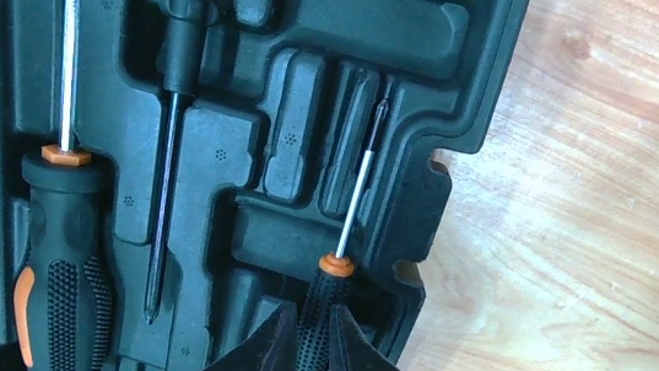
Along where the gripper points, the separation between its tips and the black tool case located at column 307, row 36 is 0.046 m.
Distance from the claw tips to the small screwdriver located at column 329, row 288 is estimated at 0.012 m.
